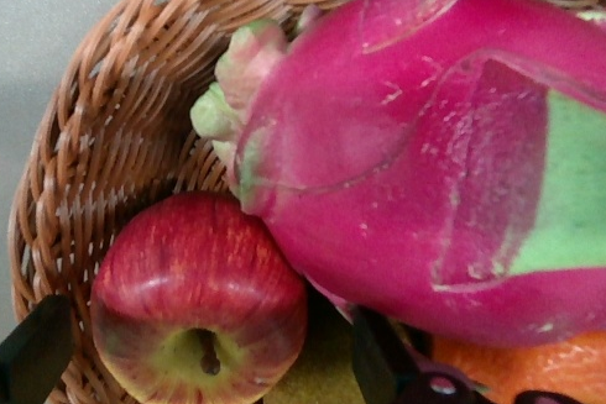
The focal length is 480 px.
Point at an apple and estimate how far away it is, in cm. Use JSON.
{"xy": [198, 303], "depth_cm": 14.1}
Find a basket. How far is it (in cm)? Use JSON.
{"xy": [109, 129], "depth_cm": 16.4}
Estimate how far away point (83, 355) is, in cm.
17.0
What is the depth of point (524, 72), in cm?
10.3
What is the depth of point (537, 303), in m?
0.107
